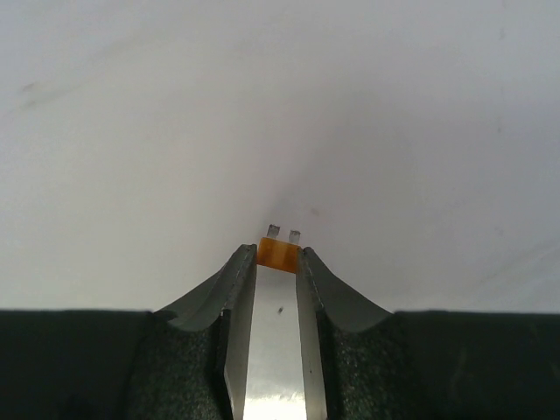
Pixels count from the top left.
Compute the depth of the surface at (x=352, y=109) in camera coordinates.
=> Roughly 16.0 cm from the viewpoint.
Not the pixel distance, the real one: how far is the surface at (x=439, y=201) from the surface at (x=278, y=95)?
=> Straight line: 9.1 cm.
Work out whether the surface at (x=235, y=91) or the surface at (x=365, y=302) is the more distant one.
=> The surface at (x=235, y=91) is further away.
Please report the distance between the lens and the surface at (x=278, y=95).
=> 15.9 cm or so.
